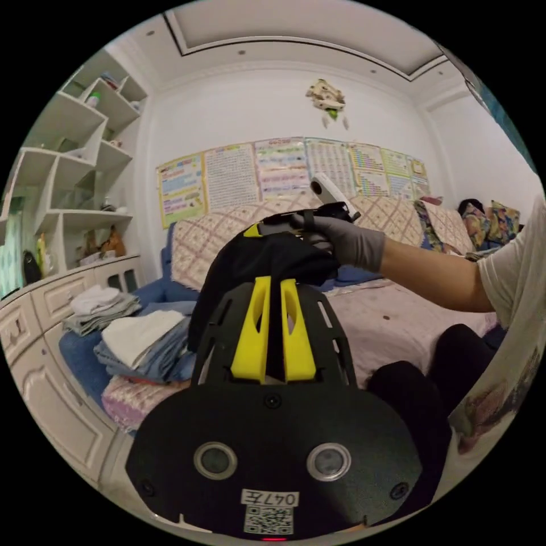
Judging from the image, how far is pixel (280,204) from pixel (141,325)? I need it in meters.

1.69 m

At what distance from the camera does pixel (215,198) appear? I need it in meters.

2.13 m

What depth does the camera see pixel (179,245) at? I need it in meters.

1.59 m

